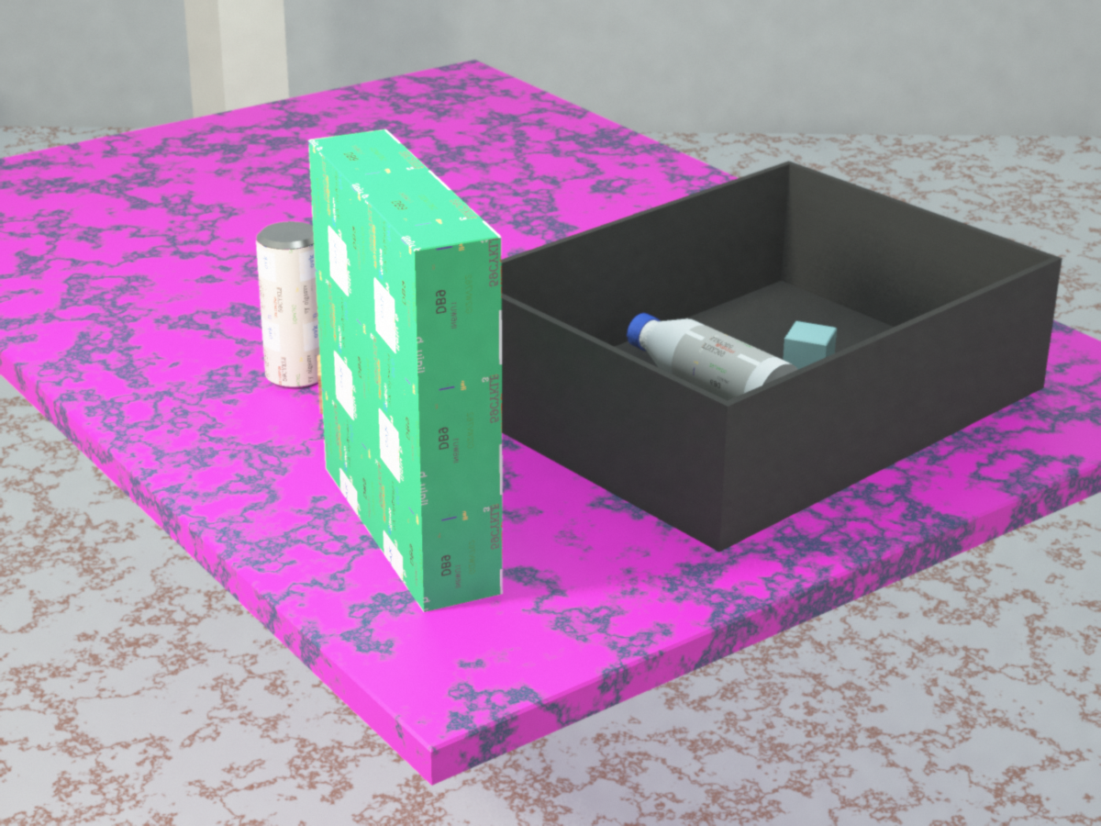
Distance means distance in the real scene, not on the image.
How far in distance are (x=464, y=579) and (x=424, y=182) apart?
0.900ft

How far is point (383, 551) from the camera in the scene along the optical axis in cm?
140.4

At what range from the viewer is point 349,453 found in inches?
56.82

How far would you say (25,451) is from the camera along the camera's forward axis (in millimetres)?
3039

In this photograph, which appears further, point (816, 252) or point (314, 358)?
point (816, 252)

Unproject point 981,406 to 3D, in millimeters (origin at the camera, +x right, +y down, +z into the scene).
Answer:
(353, -6, 1591)

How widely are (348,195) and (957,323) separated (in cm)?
50.4

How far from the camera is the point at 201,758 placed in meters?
2.362

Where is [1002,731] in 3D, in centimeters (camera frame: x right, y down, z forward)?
(56.5, 39.9, 242.3)

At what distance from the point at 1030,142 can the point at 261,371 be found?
3.029m

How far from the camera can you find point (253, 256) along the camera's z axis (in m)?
1.885

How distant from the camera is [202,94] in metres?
2.892

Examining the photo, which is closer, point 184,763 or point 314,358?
point 314,358

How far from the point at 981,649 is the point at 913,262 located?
39.92 inches

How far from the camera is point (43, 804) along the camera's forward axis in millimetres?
2283

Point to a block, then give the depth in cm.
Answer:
(808, 343), 163.7 cm

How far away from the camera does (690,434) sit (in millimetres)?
1396

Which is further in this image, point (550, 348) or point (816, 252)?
point (816, 252)

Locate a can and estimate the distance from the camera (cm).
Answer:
(289, 304), 159.5 cm
